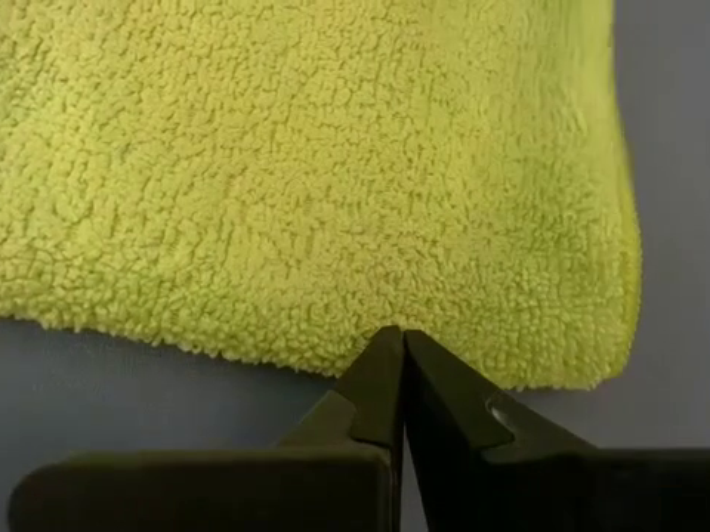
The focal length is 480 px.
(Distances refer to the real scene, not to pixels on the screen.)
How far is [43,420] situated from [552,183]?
0.402 ft

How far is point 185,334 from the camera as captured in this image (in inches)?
3.84

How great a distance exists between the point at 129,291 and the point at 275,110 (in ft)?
0.168

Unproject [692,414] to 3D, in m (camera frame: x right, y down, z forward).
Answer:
(0.083, 0.037, 0.116)

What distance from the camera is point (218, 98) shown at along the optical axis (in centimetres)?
10.7

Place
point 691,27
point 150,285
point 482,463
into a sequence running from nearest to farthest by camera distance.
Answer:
1. point 482,463
2. point 150,285
3. point 691,27

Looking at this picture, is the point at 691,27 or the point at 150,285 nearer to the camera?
the point at 150,285

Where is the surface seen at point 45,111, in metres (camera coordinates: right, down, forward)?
(-0.065, -0.032, 0.099)

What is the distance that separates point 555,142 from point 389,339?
6.8 centimetres

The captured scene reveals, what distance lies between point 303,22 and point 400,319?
0.074 m

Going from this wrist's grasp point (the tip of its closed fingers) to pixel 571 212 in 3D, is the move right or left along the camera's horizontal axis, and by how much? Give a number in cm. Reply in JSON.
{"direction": "right", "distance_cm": 4.3}

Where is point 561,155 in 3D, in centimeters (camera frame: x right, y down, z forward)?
(5.2, -2.8, 12.0)

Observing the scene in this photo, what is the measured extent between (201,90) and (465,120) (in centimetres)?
6.3

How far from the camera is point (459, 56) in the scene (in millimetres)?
122

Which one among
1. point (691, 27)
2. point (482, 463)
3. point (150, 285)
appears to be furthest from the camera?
point (691, 27)

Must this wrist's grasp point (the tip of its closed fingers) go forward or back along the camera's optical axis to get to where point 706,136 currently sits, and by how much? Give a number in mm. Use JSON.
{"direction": "forward", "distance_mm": 31}

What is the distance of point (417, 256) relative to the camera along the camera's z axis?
0.362ft

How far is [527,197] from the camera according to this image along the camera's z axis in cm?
11.8

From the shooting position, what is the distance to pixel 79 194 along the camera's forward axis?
97 millimetres

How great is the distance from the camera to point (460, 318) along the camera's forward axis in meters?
0.110

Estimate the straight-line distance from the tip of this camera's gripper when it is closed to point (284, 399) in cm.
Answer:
2.7

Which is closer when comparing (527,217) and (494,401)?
(494,401)

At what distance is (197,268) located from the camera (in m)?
0.099

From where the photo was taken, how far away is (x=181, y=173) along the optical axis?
0.103 meters

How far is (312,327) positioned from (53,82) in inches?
2.98

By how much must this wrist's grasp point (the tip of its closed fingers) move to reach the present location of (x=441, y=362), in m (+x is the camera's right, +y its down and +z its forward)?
(0.006, -0.003, -0.023)

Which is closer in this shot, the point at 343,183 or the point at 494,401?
the point at 494,401
